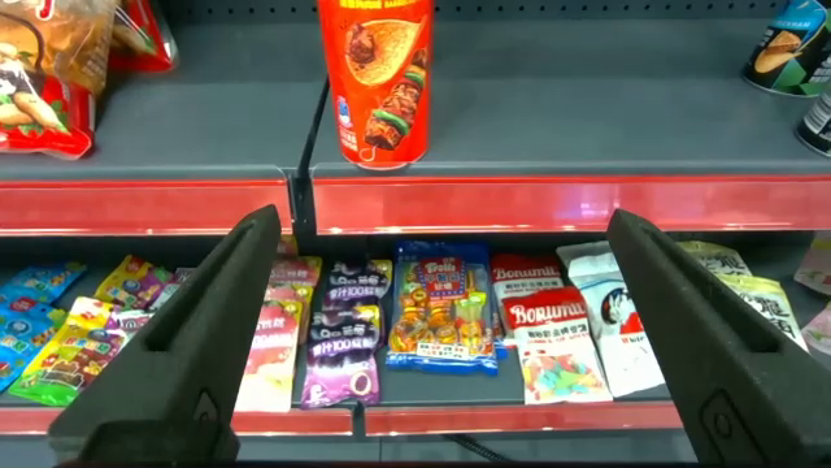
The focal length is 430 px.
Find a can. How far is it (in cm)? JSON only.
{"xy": [377, 30], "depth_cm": 23.1}
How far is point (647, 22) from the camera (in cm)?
48.9
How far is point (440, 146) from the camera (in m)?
0.31
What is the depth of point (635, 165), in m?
0.29
